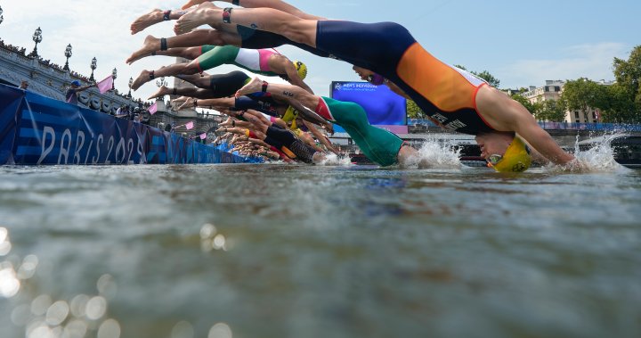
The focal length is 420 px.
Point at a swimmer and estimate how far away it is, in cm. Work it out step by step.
Position in the image: (344, 119)
Endpoints: (255, 78), (414, 158)
Span in the image = sqrt((414 - 255)^2 + (158 - 78)^2) = 178 px
Real span ≈ 123.3 cm
Distance from the camera = focal length * real span / span in the image = 420 * 123.3 / 178 = 290.9 cm
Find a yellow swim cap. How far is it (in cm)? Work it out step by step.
Position in the image: (515, 158)
Endpoints: (499, 171), (527, 146)
Span in the image = sqrt((527 - 499)^2 + (171 - 146)^2) = 38 px
Real span ≈ 20.0 cm
Distance from the camera = focal length * real span / span in the image = 420 * 20.0 / 38 = 221.1 cm
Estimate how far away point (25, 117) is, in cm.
236.3
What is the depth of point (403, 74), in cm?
216.3
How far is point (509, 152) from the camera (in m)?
2.229
